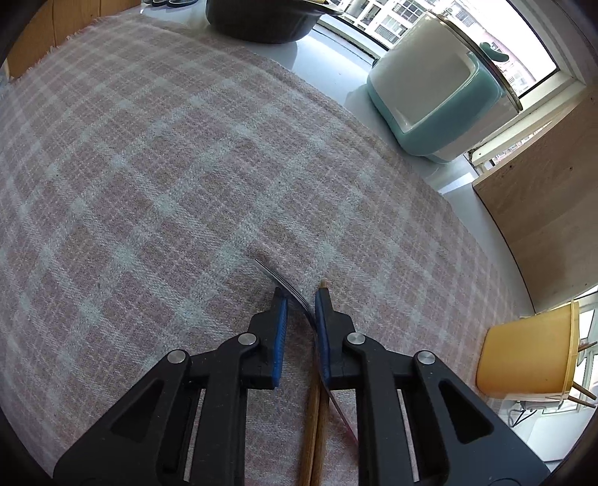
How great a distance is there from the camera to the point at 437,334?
170 mm

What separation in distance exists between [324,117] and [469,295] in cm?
25.1

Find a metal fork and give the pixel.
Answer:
[276,278]

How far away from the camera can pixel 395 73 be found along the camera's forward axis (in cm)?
19.3

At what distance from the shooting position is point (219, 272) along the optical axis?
11.9 centimetres

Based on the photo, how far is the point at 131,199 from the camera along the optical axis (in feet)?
0.357

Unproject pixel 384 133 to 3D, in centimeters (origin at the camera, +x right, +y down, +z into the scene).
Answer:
(9.5, -11.5, 22.7)

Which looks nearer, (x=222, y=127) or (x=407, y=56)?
(x=222, y=127)

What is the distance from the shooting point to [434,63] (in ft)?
0.485

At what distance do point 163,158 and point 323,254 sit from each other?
0.400ft

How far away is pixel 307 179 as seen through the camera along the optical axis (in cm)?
16.1

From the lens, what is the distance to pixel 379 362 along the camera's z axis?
0.065m

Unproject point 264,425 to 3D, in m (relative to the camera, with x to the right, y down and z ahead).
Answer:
(-0.021, 0.111, 0.099)

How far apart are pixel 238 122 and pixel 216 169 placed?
0.046 meters

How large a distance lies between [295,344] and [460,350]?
0.194 m

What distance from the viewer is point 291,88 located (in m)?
0.189

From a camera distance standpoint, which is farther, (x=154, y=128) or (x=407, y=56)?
(x=407, y=56)

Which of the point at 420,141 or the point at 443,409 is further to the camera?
the point at 420,141
